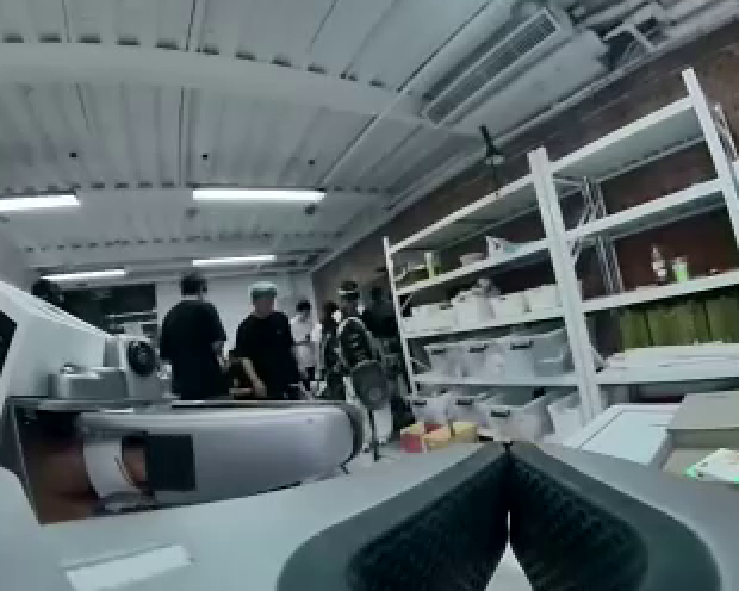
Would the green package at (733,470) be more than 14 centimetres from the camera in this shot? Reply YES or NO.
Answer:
YES
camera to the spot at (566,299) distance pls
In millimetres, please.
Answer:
1794 millimetres
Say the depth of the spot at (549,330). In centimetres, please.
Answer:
230.4 centimetres
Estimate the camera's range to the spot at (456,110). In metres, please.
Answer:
2.353 metres
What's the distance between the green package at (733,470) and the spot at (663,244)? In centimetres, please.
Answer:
202.1 centimetres
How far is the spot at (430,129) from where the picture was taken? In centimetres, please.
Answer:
319.8 centimetres
